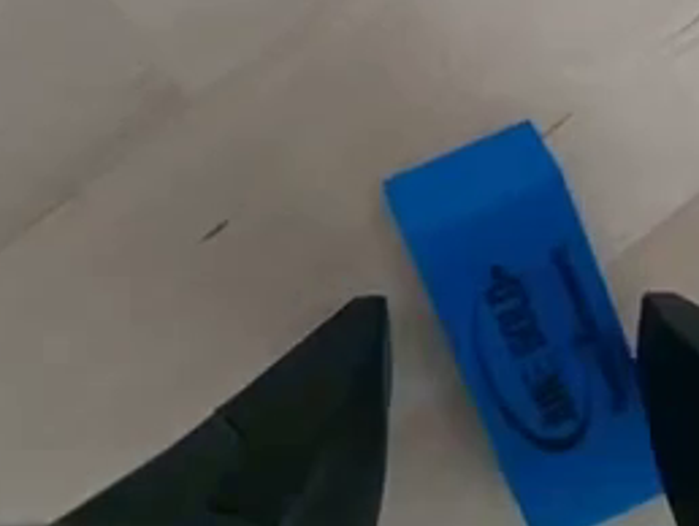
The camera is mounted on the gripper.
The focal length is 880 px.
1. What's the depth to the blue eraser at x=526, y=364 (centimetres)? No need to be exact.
Roughly 10 cm.
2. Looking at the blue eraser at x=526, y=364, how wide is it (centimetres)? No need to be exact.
Something like 2 cm.
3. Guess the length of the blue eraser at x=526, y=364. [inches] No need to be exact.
Somewhere around 2 in.
